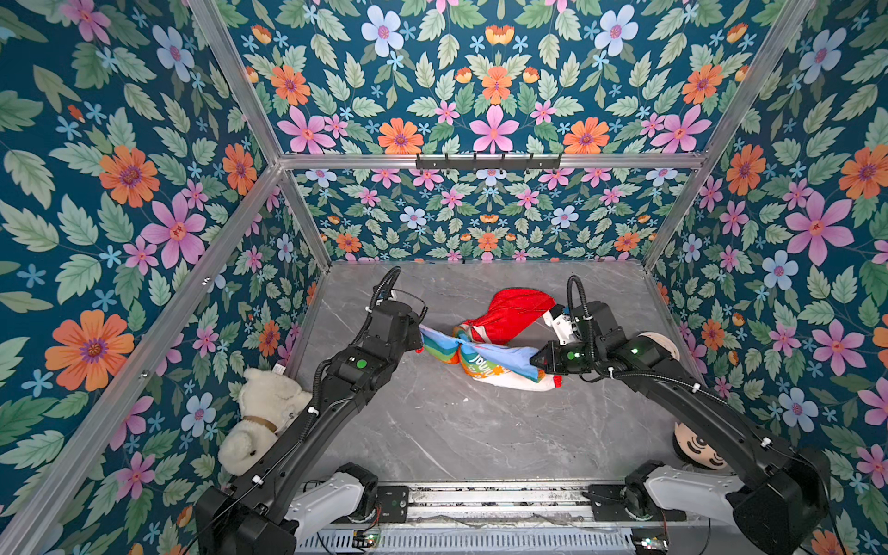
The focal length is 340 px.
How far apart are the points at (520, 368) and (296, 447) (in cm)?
47.6
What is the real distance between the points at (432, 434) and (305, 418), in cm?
45.4
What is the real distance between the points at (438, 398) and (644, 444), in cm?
53.1
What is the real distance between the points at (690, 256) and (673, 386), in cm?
71.5
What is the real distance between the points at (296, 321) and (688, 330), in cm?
125.0
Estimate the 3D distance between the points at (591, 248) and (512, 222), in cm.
32.0
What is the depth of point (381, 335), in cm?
56.4
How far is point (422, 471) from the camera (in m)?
0.81
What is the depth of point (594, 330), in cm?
60.5
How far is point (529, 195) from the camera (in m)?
1.06
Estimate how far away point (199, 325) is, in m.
0.72
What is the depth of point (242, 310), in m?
0.85
